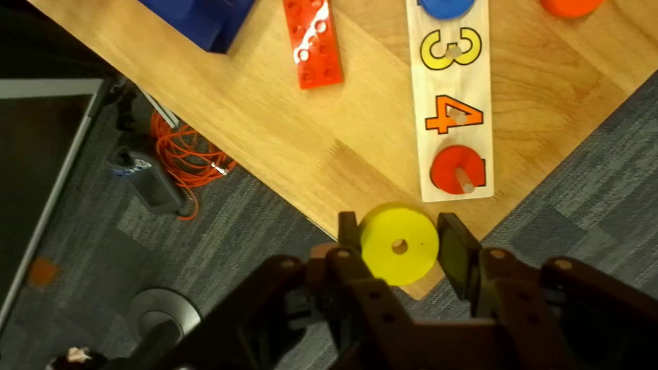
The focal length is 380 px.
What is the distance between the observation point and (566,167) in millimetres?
1114

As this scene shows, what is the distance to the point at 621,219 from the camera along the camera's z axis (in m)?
1.132

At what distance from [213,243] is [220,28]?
48.12 inches

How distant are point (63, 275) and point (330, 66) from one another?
1.730m

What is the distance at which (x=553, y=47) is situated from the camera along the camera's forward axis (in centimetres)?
26.2

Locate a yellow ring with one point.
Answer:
(401, 226)

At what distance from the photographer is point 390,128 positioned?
29.5 centimetres

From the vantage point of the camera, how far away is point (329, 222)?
0.328 m

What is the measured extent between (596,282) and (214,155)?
124.5 centimetres

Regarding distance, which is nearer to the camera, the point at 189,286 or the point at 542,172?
the point at 542,172

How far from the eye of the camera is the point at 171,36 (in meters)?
0.302

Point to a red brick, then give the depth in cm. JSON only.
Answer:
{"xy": [314, 46], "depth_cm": 26.8}

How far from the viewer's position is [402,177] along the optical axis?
30.5 cm

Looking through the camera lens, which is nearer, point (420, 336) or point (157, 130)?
point (420, 336)

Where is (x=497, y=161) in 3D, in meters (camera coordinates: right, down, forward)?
(0.128, -0.020, 0.290)

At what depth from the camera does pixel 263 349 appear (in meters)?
0.099

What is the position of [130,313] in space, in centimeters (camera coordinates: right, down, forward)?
(-81.4, 51.3, 153.5)

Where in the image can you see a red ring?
(450, 167)

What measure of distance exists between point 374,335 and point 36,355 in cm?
222.8

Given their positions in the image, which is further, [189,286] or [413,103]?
[189,286]
